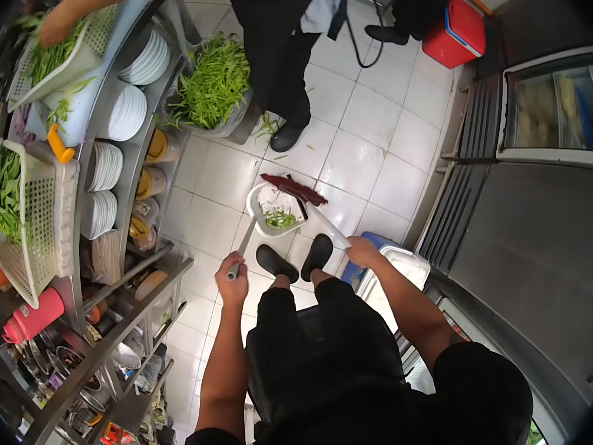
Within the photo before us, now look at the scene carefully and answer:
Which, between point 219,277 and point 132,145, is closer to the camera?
point 219,277

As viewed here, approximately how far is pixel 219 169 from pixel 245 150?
6.93 inches

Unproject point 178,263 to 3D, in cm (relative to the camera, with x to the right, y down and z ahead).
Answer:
(-73.3, 25.5, 127.7)

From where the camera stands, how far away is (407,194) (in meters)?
1.24

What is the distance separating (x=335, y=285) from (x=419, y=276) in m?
0.40

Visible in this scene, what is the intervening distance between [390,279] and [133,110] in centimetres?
86.9

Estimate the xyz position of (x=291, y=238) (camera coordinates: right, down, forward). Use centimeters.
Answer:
(-2.8, 8.9, 124.7)

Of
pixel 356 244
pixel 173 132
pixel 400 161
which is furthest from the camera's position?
pixel 400 161

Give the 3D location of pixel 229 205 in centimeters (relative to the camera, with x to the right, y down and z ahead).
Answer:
(-36.2, -9.2, 121.3)

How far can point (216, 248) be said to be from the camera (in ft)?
4.23

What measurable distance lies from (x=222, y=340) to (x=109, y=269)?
0.58 m

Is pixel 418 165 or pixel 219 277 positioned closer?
pixel 219 277

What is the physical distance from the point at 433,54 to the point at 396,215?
1.13 metres

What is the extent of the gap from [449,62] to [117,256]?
6.866ft

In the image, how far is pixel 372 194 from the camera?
123.4 cm

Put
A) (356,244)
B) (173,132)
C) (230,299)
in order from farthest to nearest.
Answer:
1. (173,132)
2. (356,244)
3. (230,299)

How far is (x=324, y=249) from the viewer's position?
127.1 centimetres

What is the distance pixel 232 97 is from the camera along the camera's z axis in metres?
0.62

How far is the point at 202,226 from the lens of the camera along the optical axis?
50.03 inches

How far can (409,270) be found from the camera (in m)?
0.91

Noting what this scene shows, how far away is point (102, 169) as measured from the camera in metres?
0.50

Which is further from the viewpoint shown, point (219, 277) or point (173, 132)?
point (173, 132)

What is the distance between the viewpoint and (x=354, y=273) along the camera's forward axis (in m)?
1.15
